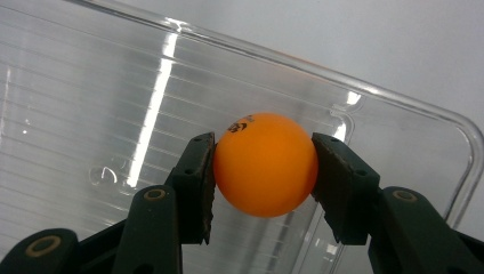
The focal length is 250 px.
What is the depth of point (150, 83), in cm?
14.1
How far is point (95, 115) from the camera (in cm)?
14.6
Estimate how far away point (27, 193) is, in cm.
15.7
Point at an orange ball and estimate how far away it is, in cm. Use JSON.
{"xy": [264, 156], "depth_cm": 7.4}
